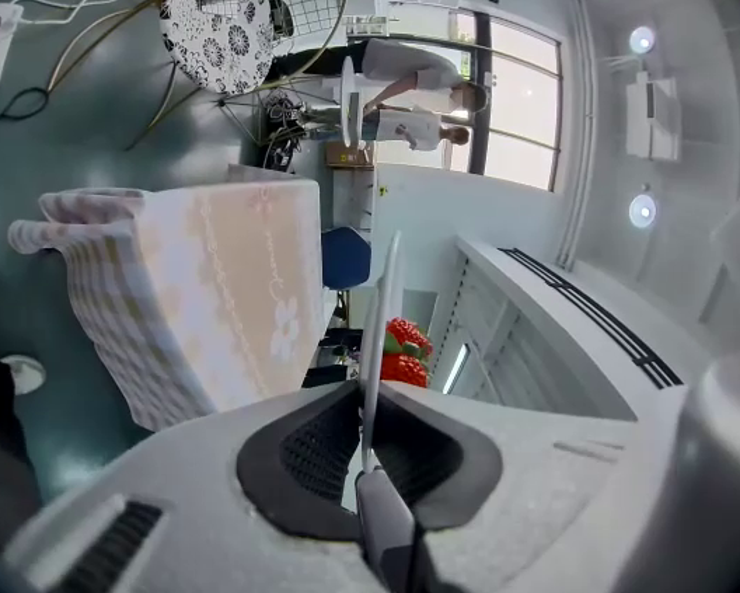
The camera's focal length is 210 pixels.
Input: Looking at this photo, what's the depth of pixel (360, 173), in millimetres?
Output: About 3227 millimetres.
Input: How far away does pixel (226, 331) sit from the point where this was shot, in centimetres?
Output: About 29.7 centimetres.
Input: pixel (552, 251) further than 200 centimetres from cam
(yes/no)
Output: Yes.
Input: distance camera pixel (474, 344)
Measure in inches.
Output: About 129.0 inches.
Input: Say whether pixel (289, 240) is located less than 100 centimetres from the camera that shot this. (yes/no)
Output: Yes.
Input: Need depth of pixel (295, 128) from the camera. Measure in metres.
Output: About 1.255 metres.
